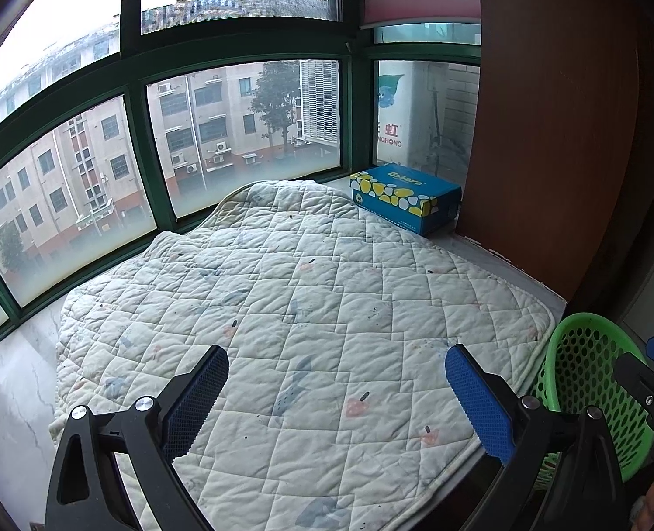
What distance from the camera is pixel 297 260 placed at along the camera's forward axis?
493 millimetres

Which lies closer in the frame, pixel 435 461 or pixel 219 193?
pixel 435 461

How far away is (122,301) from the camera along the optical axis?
0.419m

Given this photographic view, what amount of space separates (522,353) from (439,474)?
204 millimetres

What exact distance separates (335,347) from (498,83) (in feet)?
1.679

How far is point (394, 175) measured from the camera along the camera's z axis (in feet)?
1.992

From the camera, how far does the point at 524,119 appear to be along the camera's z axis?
0.310 metres

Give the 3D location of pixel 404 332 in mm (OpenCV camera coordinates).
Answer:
(106, 92, 348)

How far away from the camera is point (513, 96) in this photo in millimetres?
304

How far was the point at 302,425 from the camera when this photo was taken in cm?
25.6

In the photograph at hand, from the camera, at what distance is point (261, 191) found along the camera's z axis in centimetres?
66.6

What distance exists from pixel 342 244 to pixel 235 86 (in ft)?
1.632

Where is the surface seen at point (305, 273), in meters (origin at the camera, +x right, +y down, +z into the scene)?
(-0.038, 0.013, 0.462)

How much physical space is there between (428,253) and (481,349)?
22.2cm

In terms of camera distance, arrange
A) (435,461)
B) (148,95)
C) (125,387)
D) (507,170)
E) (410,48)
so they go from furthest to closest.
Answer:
(410,48) > (148,95) > (507,170) > (125,387) > (435,461)

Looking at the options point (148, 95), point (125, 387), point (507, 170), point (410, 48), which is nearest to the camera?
point (125, 387)

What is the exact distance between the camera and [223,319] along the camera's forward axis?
1.266 feet

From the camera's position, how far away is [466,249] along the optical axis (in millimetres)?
499

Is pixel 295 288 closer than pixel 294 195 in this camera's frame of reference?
Yes

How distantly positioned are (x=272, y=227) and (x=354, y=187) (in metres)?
0.218

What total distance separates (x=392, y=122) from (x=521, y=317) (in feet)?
2.961

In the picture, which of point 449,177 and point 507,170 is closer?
point 507,170

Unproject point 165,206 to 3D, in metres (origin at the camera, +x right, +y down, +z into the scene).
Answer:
(-0.409, -0.150, 0.581)
